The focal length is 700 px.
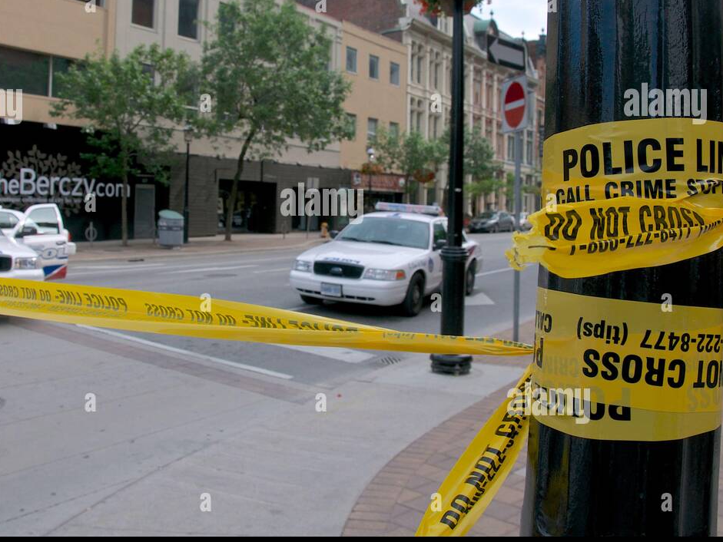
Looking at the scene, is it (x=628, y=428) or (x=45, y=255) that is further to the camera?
(x=45, y=255)

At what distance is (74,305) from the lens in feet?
10.1

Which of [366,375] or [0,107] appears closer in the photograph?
[366,375]

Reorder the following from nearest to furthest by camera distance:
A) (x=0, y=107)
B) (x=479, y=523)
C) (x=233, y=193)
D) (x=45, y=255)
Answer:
(x=479, y=523) < (x=45, y=255) < (x=0, y=107) < (x=233, y=193)

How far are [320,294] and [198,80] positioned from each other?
815 inches

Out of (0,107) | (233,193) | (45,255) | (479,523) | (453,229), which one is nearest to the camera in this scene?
(479,523)

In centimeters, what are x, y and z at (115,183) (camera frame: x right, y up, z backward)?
(-1019, 364, -2815)

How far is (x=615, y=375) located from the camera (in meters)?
1.62

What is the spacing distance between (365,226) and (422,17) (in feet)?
143

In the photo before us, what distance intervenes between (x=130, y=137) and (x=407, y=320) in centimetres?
1726

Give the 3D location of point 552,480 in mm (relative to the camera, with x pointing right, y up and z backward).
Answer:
(460, -507, -1742)

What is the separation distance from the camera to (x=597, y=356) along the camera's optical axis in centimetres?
163

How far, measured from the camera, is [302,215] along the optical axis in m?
39.6

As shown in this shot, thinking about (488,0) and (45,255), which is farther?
(45,255)

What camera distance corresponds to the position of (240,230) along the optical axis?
37.2 meters

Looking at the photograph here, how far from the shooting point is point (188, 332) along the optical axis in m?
2.66

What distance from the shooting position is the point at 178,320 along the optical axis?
2808 millimetres

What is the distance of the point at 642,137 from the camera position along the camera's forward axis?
5.19 feet

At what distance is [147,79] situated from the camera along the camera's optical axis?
24.2 meters

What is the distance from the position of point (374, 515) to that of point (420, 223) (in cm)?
910

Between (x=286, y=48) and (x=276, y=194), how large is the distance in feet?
34.7

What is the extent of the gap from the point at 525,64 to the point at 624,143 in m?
6.17

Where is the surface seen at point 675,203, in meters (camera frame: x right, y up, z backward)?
(0.70, 0.15, -1.59)
